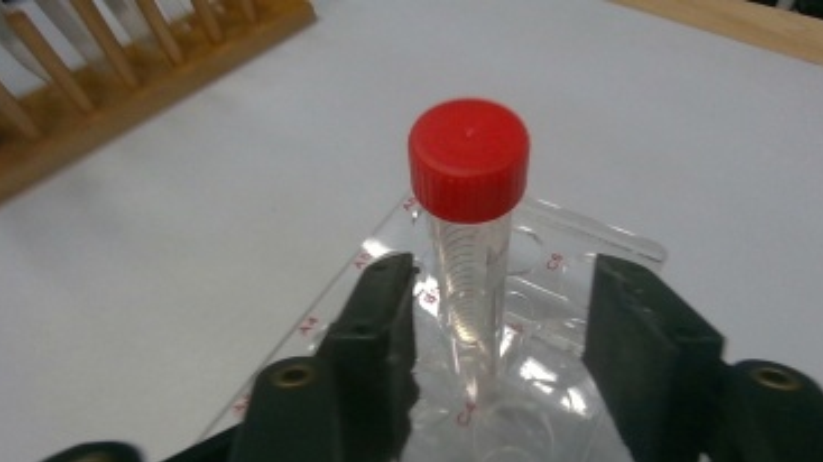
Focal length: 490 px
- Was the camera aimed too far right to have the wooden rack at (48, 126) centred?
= yes
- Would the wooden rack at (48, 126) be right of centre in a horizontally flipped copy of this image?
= yes
